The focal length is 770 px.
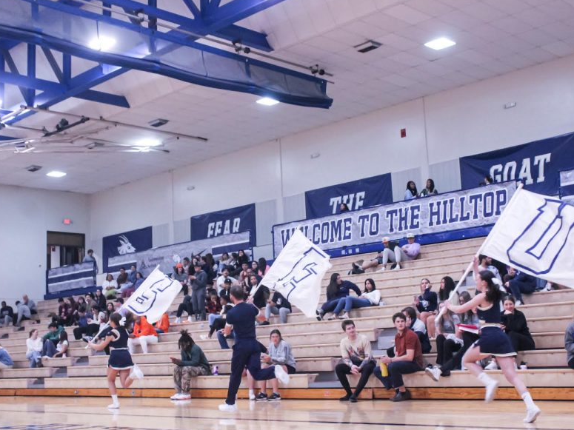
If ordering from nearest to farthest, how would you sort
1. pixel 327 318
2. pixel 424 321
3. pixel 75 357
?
1. pixel 424 321
2. pixel 327 318
3. pixel 75 357

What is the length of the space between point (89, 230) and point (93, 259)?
376cm

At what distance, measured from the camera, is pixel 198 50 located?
48.4 ft

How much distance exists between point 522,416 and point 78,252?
2490 cm

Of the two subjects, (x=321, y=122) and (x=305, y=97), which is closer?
(x=305, y=97)

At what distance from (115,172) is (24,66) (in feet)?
27.4

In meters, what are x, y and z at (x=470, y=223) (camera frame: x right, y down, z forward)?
(4.17, 0.18, 17.40)

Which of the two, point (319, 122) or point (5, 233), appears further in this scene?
point (5, 233)

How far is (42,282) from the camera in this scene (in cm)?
2940

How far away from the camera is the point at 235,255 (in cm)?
2194

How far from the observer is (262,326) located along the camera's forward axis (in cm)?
1657

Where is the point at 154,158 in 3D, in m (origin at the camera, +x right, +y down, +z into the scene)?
(-4.47, -1.90, 25.86)

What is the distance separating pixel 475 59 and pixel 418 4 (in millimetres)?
3992

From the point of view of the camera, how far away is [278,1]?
13388 mm

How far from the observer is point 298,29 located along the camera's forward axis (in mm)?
15880

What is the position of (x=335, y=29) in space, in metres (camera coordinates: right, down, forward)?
(0.99, -3.74, 15.52)

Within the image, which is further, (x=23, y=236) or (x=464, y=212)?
(x=23, y=236)

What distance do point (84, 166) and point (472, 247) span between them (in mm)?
14524

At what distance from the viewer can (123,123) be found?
2131 centimetres

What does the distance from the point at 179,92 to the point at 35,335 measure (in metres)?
8.01

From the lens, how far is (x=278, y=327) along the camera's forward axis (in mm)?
16133

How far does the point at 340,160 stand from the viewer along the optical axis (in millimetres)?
22847

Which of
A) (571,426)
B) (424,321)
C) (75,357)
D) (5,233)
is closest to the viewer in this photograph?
(571,426)
